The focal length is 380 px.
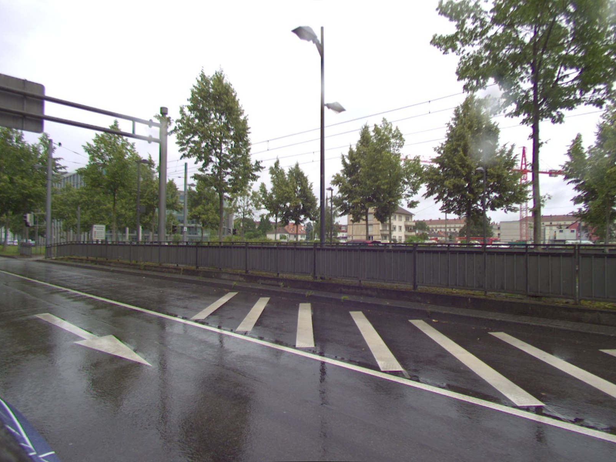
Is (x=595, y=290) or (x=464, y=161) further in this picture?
(x=464, y=161)

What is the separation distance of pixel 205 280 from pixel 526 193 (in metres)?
25.6

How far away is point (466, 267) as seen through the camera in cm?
713

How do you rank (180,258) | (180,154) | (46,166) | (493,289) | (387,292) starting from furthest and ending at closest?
(46,166) → (180,258) → (180,154) → (387,292) → (493,289)

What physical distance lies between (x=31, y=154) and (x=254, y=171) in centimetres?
2942

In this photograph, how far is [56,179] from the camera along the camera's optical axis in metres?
35.6

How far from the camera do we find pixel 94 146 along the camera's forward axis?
64.1 feet

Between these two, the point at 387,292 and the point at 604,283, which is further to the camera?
the point at 387,292

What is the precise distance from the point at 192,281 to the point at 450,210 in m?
23.4

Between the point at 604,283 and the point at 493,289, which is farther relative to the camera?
the point at 493,289

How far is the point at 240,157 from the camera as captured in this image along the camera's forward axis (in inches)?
581

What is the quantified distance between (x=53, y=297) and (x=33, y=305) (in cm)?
119

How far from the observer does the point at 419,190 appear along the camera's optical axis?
20752 mm

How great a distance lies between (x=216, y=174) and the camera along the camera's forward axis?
15088 mm

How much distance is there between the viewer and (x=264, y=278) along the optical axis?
1113 centimetres

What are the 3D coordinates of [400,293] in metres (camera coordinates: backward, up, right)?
(-8.00, -1.27, 1.95)

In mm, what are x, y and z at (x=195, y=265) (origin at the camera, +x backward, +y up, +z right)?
(-13730, -1177, -3973)

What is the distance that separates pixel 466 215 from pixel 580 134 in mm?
15449

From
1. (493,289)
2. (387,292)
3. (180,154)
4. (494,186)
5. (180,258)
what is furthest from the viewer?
(494,186)

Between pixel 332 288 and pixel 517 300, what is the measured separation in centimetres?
403

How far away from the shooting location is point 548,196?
672 cm

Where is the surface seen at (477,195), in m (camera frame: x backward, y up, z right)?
(-27.66, 2.51, 12.44)

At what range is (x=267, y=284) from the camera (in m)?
10.9
